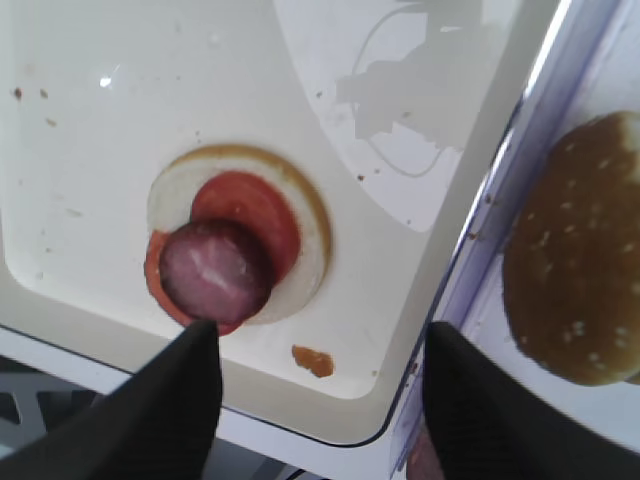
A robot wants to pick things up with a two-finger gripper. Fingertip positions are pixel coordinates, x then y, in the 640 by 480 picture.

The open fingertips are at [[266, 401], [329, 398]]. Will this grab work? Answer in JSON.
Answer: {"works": false, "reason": "finger_hits_object"}

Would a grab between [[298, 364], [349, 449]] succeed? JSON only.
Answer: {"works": true}

